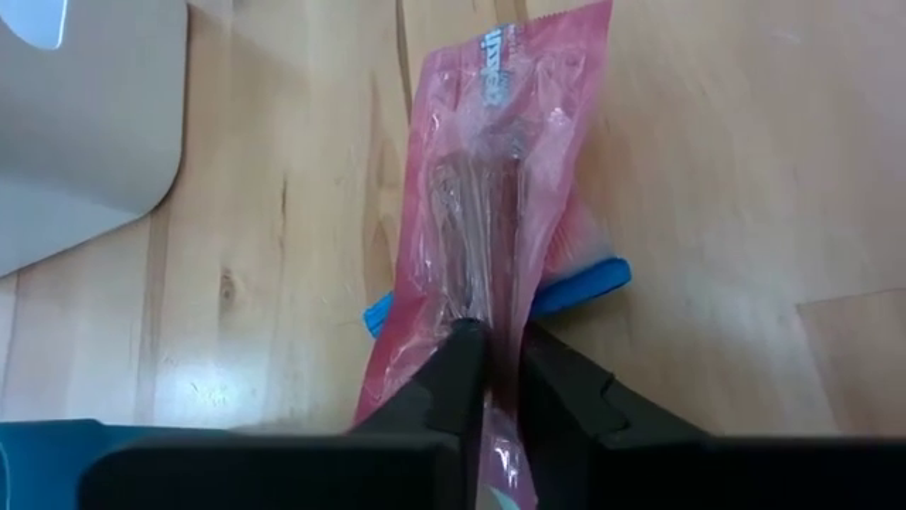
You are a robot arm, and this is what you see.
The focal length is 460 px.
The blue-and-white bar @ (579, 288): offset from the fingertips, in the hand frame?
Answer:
0.7 inches right; 0.5 inches up; 0.0 inches back.
